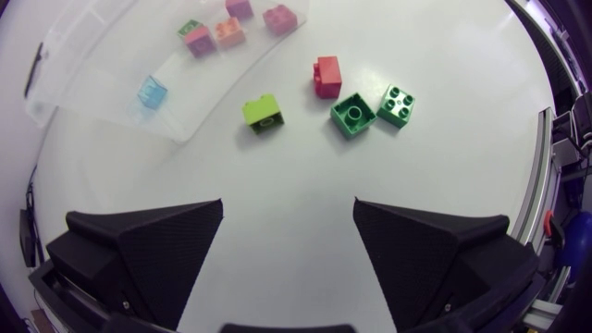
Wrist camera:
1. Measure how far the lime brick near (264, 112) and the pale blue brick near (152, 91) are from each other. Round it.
4 in.
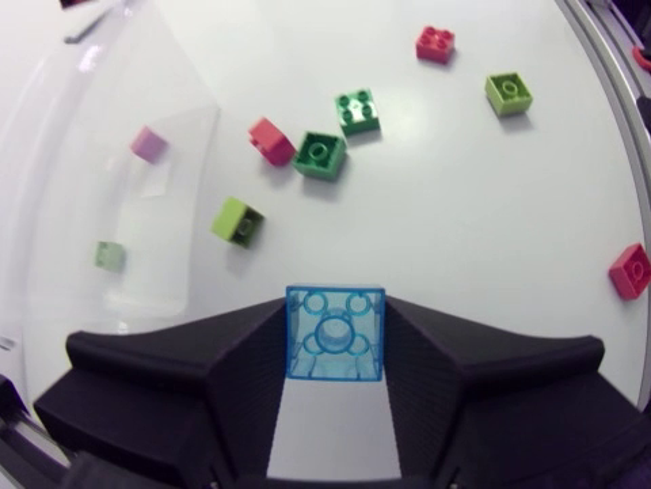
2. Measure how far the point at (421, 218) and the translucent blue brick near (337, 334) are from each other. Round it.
6 in.
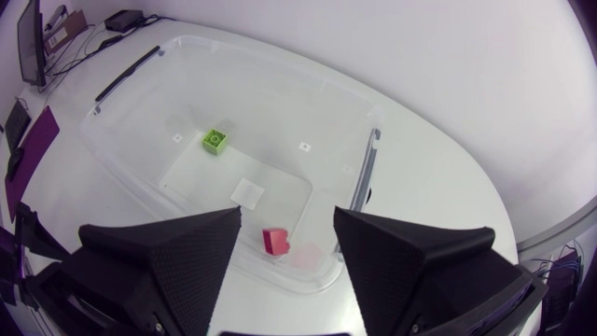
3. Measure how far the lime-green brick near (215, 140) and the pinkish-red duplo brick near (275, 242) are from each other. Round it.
8 in.
